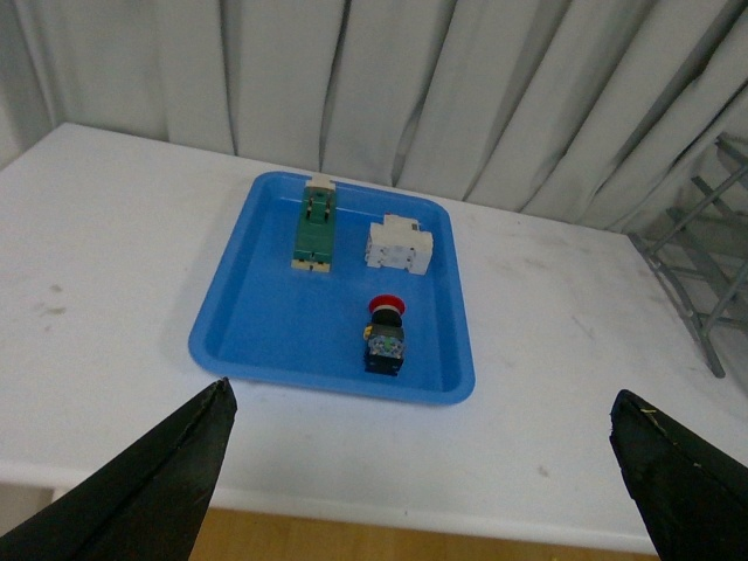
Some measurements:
Prompt: The white blocky component located at (x=400, y=243) width?
Response: 76mm

Prompt: How wide should I open the fingers to get around the green-topped cream block located at (x=313, y=221)?
Response: 41mm

Prompt: I need to know which is nearer the camera, the green-topped cream block located at (x=313, y=221) or the blue tray located at (x=244, y=334).
Response: The blue tray

Prompt: Tell me the distance from the camera to the button located at (x=385, y=337).
Response: 448mm

